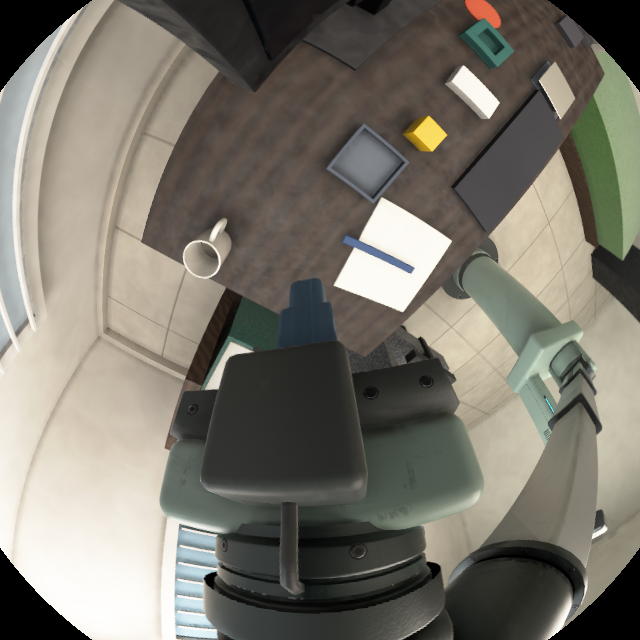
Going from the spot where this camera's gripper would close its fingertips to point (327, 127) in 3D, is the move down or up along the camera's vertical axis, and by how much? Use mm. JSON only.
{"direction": "up", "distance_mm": 325}

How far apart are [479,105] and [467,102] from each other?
0.03m

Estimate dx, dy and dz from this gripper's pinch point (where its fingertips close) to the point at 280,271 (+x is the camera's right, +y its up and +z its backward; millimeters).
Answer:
(-79, 90, -345)

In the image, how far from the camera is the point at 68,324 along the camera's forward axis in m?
0.90

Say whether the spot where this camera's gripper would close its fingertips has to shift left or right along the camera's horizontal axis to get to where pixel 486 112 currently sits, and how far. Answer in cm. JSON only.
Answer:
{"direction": "right", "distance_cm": 33.6}

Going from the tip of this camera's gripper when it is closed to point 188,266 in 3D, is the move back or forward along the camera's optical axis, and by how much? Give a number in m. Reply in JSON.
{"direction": "forward", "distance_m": 0.233}

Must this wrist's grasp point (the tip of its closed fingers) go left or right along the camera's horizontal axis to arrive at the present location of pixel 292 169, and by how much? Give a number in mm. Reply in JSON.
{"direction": "left", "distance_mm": 43}

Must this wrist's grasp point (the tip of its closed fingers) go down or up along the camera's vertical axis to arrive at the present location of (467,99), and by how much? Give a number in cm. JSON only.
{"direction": "up", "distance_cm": 41.2}

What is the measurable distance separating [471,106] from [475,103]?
0.02 m

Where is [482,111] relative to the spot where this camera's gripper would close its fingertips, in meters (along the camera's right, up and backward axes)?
(0.326, 0.393, -0.096)

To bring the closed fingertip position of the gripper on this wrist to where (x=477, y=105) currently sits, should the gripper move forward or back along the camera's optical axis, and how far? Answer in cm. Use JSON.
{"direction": "forward", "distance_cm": 8.9}

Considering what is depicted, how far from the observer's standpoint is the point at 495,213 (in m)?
0.40

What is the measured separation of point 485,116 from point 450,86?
0.303 ft

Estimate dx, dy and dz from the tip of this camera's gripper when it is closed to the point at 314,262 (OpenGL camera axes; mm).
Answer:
(-5, 107, -336)

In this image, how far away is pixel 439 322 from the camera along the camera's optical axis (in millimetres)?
1614

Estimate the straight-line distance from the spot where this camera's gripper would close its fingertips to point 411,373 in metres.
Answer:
0.10

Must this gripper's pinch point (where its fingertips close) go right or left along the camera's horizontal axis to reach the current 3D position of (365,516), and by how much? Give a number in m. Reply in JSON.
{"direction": "right", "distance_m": 0.017}

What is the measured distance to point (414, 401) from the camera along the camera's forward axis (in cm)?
6.2

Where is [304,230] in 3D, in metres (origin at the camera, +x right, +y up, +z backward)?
(-0.031, 0.178, -0.448)

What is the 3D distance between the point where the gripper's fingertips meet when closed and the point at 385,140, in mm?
359
